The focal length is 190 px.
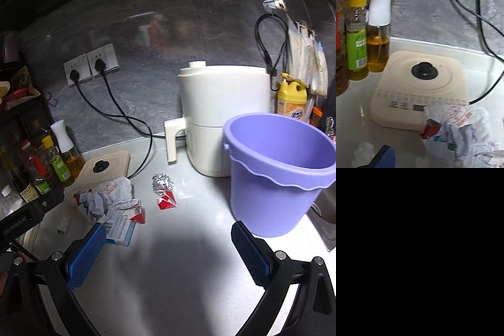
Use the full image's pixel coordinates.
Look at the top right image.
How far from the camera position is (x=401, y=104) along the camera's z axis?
0.316m

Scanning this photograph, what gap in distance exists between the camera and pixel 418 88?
1.167 feet

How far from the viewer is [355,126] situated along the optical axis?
0.302m

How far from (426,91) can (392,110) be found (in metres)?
0.079

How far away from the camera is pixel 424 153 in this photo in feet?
0.896

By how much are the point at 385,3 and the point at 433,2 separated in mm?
118

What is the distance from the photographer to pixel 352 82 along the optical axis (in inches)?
15.53

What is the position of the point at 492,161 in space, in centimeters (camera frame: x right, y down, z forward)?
(9.9, 11.1, 23.9)

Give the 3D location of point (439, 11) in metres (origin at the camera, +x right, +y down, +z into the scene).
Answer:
(0.040, -0.170, 0.418)

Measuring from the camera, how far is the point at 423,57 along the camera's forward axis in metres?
0.449

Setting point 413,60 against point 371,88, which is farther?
point 413,60

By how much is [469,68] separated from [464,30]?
0.101 m

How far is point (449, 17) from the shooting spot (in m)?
0.424

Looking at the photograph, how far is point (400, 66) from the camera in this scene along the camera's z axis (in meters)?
0.407

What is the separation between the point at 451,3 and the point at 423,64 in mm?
157

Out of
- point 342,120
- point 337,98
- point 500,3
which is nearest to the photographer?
point 342,120

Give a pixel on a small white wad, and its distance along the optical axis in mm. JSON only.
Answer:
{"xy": [362, 153], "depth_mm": 240}

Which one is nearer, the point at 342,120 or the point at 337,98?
the point at 342,120
